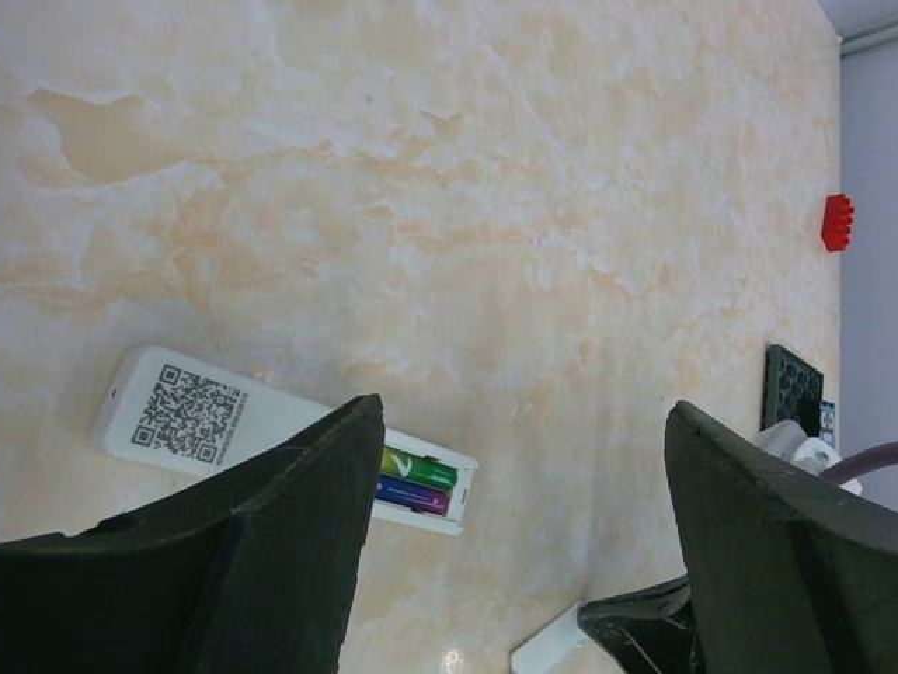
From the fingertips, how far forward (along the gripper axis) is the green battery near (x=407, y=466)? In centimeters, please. around 4.1 cm
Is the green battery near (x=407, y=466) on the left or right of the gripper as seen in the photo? left
